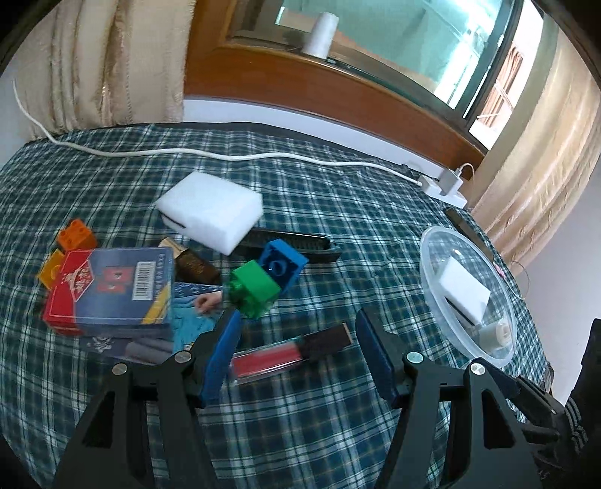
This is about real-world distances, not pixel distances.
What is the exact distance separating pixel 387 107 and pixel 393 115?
0.03 m

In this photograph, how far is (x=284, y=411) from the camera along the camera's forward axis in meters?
0.13

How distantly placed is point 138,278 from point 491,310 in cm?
45.7

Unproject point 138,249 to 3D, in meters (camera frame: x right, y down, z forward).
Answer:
(-0.105, -0.001, 0.128)

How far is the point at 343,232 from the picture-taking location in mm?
272

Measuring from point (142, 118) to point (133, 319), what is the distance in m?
0.40

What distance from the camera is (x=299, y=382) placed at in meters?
0.15

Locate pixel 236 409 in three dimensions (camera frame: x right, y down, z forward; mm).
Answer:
(-39, 103, 121)

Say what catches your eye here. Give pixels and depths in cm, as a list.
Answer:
- green block (256, 287): 15.3 cm
- white sponge (210, 211): 18.1 cm
- red lip-gloss tube (289, 353): 14.2 cm
- black comb-like bar (300, 243): 21.8 cm
- blue block (283, 263): 17.6 cm
- card box (112, 289): 10.1 cm

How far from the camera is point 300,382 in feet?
0.48

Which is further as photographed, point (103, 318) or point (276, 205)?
point (276, 205)

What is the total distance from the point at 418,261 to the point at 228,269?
0.24 meters

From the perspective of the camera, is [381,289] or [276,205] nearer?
[381,289]

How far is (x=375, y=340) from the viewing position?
0.294ft

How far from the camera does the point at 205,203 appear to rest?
18.6 cm

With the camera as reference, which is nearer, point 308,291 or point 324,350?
point 324,350

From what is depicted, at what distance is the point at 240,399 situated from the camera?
12.7cm

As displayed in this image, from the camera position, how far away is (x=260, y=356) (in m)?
0.14
